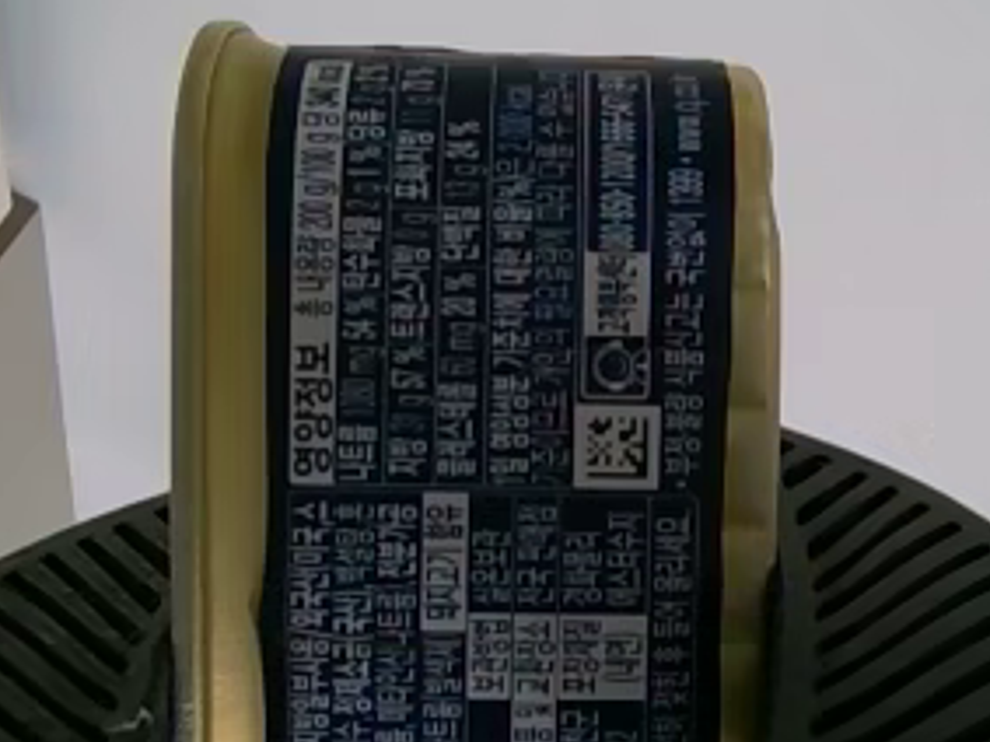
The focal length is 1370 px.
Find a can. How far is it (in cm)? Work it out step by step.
Position in the image: (477, 281)
Endpoints: (173, 558), (774, 558)
Size in pixels = 774 - 173 = 601 px
Physical size: about 4.6 cm
Distance from the camera = focal length * physical size / size in pixels = 1370 * 4.6 / 601 = 10.5 cm
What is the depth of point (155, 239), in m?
0.953
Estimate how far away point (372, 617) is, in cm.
10.5
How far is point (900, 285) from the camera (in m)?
0.809
